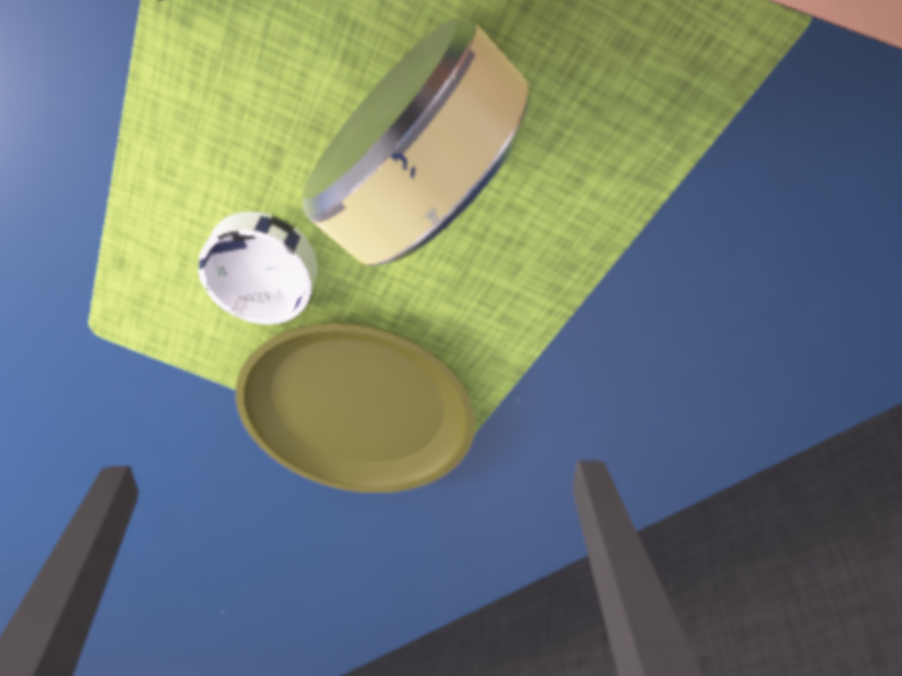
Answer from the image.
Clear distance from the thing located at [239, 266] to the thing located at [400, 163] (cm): 5
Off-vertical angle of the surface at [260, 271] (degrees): 90
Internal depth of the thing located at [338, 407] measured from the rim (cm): 1
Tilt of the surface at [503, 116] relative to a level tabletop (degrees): 61
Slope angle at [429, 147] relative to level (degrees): 29
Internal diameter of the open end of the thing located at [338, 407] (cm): 13
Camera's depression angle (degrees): 49
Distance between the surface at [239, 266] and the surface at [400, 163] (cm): 16
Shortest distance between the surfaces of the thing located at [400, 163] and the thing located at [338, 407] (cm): 7
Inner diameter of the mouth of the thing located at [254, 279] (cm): 5
